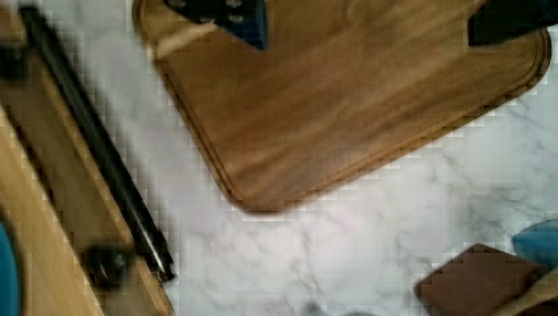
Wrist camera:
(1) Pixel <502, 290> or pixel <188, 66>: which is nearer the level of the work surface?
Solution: pixel <188, 66>
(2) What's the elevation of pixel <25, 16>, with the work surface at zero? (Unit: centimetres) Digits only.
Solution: 7.0
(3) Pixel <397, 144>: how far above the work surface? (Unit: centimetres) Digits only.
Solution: 2.1
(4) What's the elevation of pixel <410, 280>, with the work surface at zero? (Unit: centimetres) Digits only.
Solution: 0.0
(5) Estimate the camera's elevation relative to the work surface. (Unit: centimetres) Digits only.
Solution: 44.9
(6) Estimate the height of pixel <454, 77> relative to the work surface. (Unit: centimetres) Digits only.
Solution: 2.2
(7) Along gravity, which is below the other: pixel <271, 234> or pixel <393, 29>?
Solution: pixel <271, 234>
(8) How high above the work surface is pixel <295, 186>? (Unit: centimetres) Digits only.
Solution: 1.8
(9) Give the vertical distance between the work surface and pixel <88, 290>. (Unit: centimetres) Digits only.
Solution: 13.0
